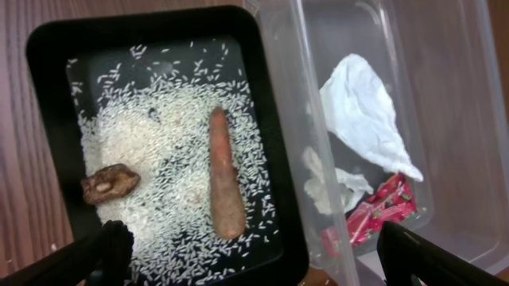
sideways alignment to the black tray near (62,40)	161 mm to the left
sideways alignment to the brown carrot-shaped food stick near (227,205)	25 mm to the left
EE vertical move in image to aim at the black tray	up
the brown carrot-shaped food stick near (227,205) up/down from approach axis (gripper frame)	83 mm down
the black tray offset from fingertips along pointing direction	160 mm
